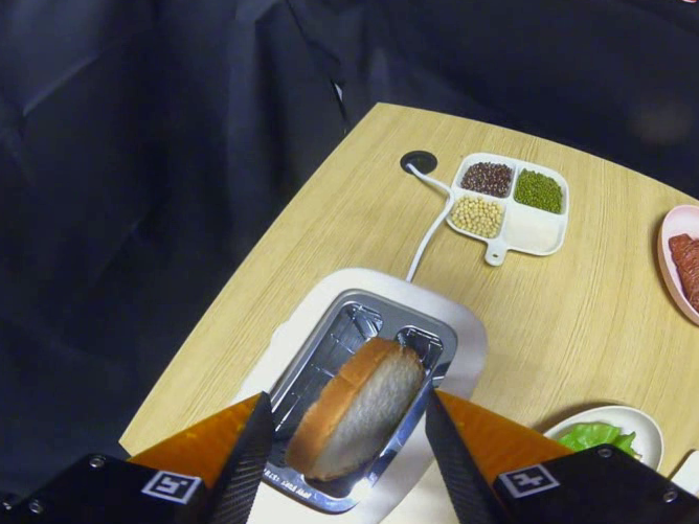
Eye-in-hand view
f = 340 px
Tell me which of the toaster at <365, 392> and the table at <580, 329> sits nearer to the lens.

toaster

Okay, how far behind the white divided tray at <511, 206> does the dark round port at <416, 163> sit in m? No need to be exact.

0.10

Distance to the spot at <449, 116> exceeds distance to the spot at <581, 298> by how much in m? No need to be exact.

0.22

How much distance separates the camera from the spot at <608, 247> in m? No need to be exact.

0.35

